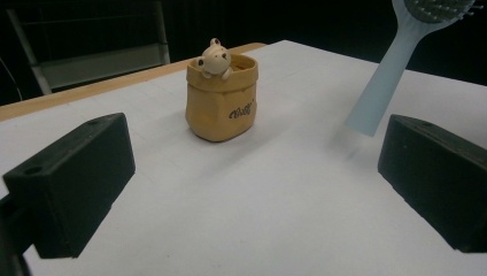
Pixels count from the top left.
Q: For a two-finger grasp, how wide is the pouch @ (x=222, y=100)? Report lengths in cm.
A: Probably around 7.3 cm.
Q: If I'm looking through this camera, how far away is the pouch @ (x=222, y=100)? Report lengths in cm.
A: I'd estimate 25.2 cm.
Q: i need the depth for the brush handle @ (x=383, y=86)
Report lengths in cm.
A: Somewhere near 23.5 cm.
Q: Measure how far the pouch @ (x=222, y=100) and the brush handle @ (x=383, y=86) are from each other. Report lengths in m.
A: Looks like 0.155 m.
